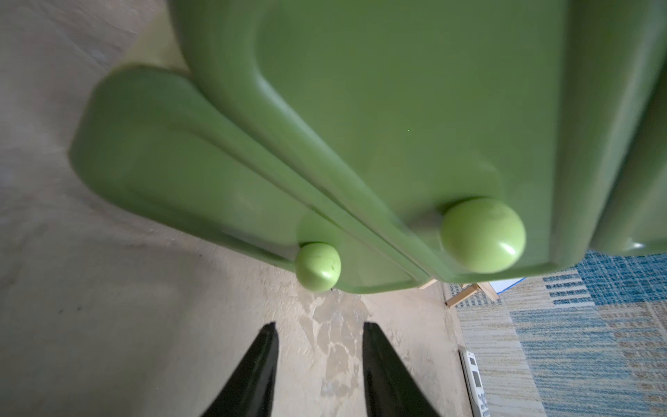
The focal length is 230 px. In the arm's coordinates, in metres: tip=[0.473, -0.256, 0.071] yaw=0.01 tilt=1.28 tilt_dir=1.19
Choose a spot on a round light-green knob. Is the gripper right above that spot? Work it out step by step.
Round light-green knob: at (483, 232)
Spot straight below the gripper: (247, 344)
Offset right in the picture ≈ -0.010 m (measured in the arm's xy plane; from this camera angle, the point appears right of the landing spot)
Offset up in the picture ≈ 0.017 m
Picture right, in the arm's axes = (cos(yaw), sin(yaw)) = (cos(0.01), sin(0.01)) = (1.000, 0.010)
Picture up, in the arm's axes = (-sin(yaw), cos(yaw)) = (-0.010, 1.000)
Move = offset right * picture right + offset up * picture up = -0.010 * (1.000, 0.010) + 0.017 * (-0.010, 1.000) = (-0.010, 0.017) m
New position = tip + move = (0.473, -0.256) + (-0.010, 0.017) = (0.463, -0.239) m
Distance to move = sqrt((-0.010)^2 + 0.017^2) = 0.01972 m
Lined up (within 0.02 m)? 0.01972 < 0.02, so yes
